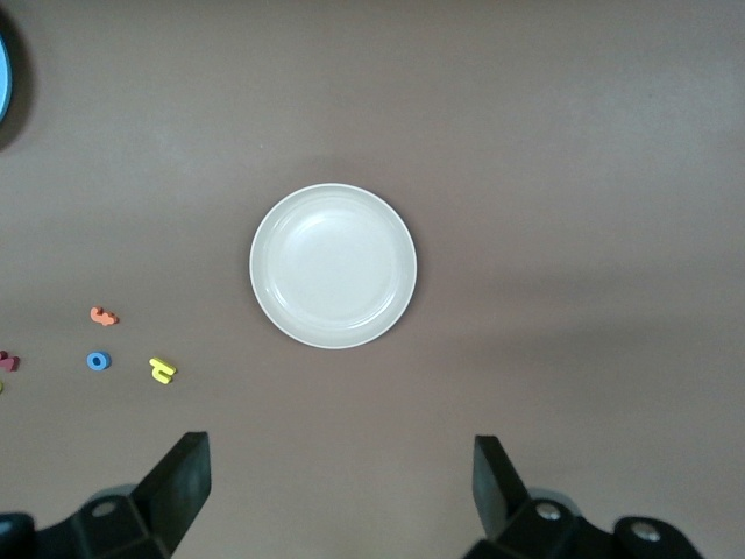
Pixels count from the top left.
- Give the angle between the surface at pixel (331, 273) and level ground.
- About 1°
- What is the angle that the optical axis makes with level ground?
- About 80°
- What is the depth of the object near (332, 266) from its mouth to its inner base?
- About 2.0 centimeters
